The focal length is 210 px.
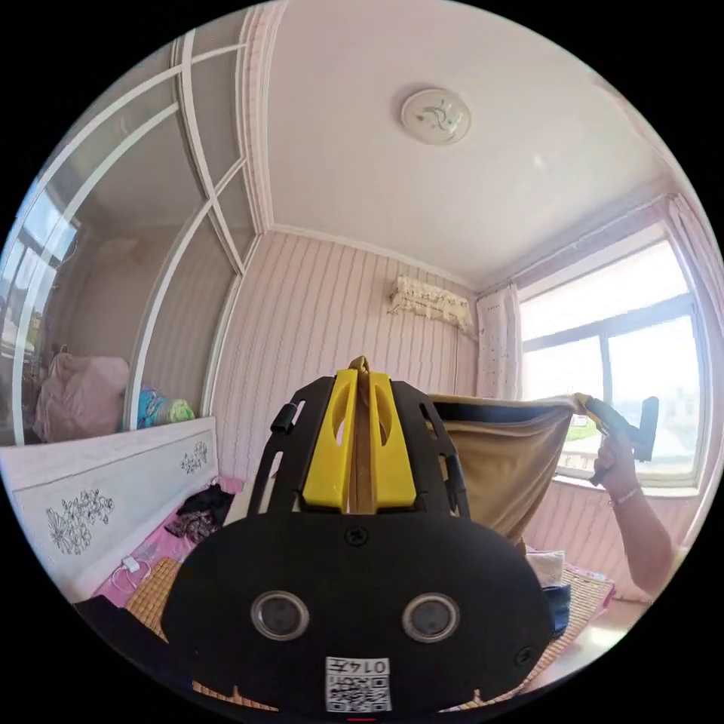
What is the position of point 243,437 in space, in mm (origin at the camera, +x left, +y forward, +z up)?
(1145, 1741, -637)

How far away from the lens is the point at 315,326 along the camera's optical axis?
2.018 m

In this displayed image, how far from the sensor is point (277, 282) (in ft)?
6.291

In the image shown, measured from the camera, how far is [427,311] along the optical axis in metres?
2.378

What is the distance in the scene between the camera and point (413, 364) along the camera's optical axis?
2.325m

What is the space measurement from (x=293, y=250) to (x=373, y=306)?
106.7cm

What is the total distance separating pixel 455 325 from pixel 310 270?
6.056 ft

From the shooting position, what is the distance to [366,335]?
7.141ft

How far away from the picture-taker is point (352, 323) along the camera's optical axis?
84.13 inches

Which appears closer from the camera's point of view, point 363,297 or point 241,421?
point 241,421

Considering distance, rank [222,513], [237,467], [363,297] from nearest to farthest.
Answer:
1. [222,513]
2. [237,467]
3. [363,297]

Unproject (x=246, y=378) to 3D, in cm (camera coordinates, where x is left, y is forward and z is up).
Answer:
(111.1, 178.6, -8.6)

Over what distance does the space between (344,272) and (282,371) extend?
1.215 m

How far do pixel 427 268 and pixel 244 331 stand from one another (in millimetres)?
2226

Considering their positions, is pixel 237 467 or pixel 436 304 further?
pixel 436 304

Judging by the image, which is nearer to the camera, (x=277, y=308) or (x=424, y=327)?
(x=277, y=308)

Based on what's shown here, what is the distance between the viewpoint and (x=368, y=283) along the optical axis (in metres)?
2.219

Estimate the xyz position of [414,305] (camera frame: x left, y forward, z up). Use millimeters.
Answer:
(-547, 2311, 724)

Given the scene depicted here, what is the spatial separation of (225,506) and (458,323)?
300.2cm

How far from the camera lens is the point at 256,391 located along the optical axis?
180.8cm

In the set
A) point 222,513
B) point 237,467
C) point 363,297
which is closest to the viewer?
point 222,513

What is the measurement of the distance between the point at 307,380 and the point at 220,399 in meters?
0.860

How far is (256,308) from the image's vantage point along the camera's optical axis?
6.062 feet
